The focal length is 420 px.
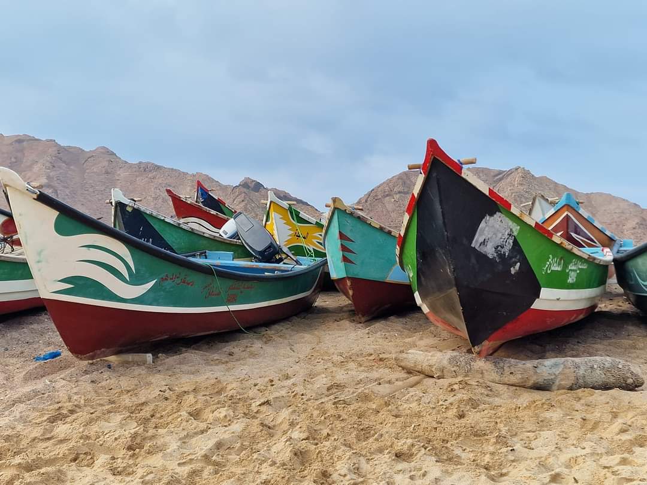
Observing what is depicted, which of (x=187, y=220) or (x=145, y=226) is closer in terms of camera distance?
(x=145, y=226)

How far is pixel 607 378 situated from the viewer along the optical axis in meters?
3.27

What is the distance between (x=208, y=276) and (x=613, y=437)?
3753 mm

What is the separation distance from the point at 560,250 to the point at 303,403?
276 centimetres

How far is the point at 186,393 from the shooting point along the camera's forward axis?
335 centimetres

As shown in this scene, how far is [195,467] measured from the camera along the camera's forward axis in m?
2.19

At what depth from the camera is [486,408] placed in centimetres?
293

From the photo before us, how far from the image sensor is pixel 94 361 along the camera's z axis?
402 cm

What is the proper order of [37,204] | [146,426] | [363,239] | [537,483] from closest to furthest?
1. [537,483]
2. [146,426]
3. [37,204]
4. [363,239]

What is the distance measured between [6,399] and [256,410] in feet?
6.43

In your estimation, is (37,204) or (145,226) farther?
(145,226)

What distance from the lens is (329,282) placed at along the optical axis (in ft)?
33.7

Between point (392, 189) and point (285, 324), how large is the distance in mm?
29184

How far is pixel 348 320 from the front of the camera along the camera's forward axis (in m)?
6.59

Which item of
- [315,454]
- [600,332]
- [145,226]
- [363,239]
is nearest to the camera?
[315,454]

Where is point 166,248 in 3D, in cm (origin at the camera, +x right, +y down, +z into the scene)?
(-289, 10, 780)

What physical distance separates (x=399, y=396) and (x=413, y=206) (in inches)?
65.0

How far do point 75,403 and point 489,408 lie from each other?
298 centimetres

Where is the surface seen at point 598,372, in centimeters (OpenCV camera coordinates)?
(214, 101, 330)

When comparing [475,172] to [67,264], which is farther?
[475,172]

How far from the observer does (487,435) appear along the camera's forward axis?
8.34 ft

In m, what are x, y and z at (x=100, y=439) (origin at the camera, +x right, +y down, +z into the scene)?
(-1.34, 1.19, 2.55)

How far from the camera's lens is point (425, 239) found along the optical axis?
3.90 meters
